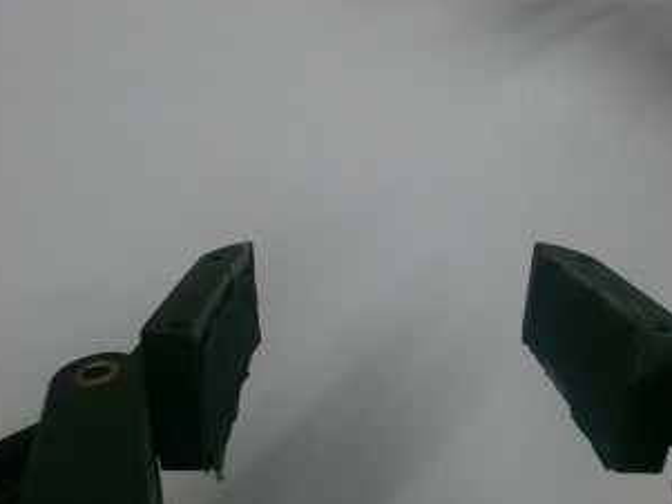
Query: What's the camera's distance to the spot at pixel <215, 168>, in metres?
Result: 0.214
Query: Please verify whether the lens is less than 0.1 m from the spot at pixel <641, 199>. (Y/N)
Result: N.
